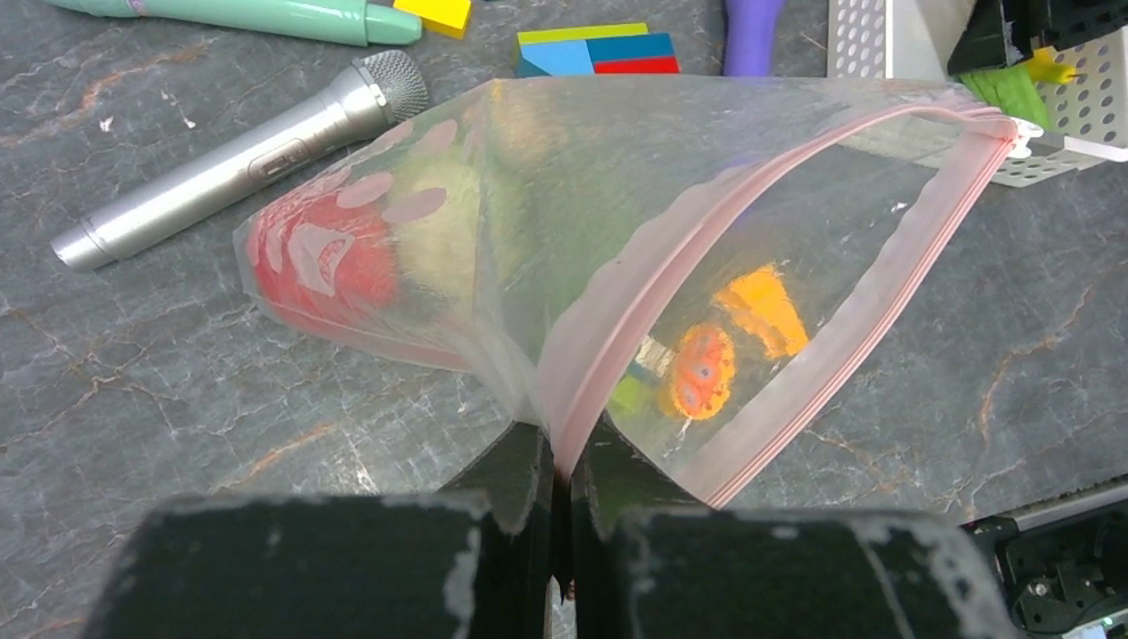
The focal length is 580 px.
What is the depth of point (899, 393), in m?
0.436
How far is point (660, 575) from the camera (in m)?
0.031
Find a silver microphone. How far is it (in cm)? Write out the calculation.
Location: (374, 96)
Edges: (62, 260), (418, 70)
Size in the image = sqrt((418 - 62)^2 + (260 - 70)^2) = 404 px
Real size: about 23.1 cm
Distance from the camera = focal length * real size / size in the image = 580 * 23.1 / 404 = 33.2 cm
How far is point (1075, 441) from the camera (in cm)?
46.0
